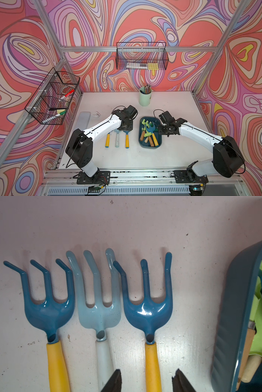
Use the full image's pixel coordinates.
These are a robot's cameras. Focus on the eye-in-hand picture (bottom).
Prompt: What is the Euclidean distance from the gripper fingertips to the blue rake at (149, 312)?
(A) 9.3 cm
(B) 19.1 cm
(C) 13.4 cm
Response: A

